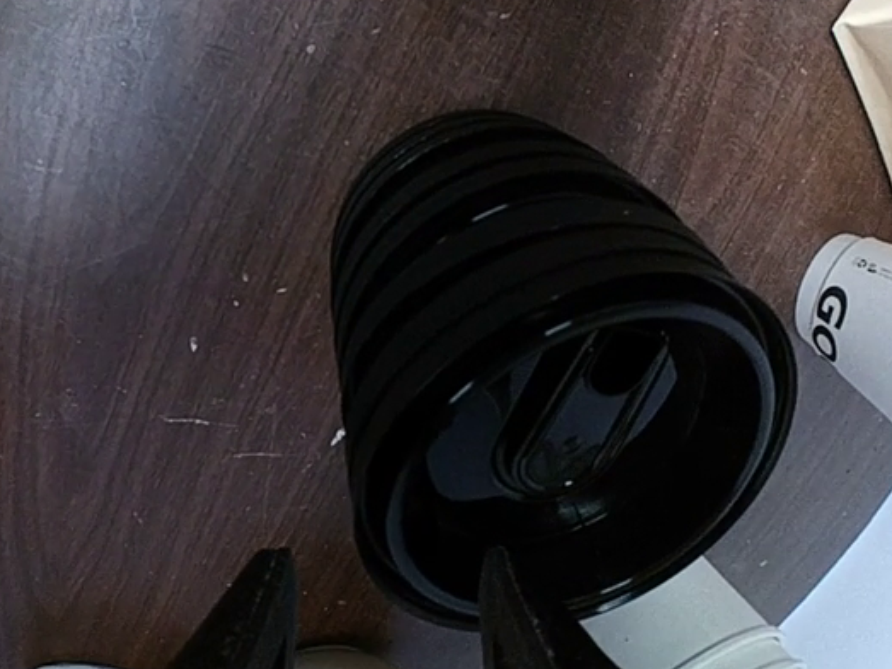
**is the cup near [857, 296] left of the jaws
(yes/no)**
no

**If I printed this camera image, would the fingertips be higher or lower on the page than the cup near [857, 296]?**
In the camera image, the fingertips appear lower than the cup near [857, 296].

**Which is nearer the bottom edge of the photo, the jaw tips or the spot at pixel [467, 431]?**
The jaw tips are closer to the bottom edge than the spot at pixel [467, 431].

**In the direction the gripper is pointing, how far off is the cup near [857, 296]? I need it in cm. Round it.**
The cup near [857, 296]: 11 cm.

